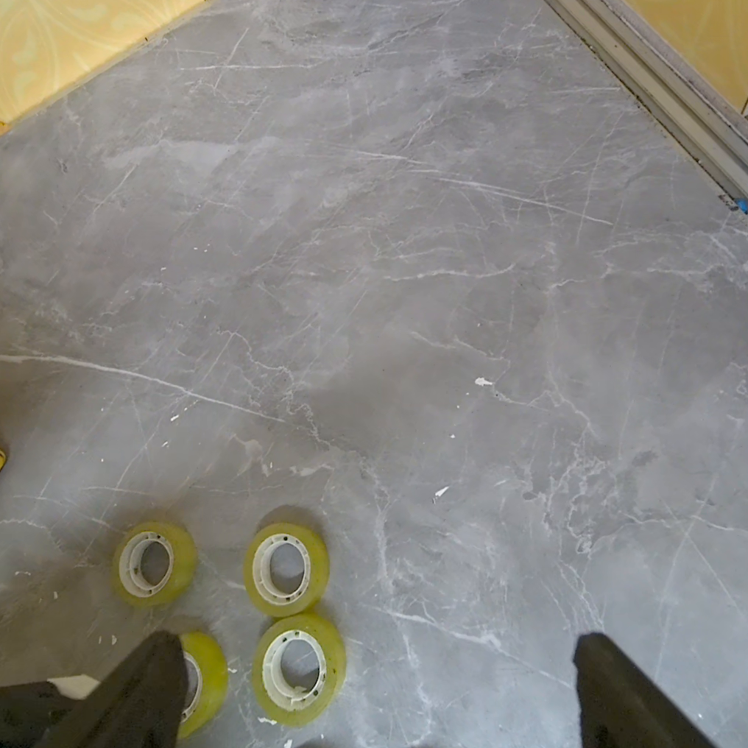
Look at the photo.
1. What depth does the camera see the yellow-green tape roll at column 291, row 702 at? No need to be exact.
26 cm
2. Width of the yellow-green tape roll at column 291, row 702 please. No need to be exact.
5 cm
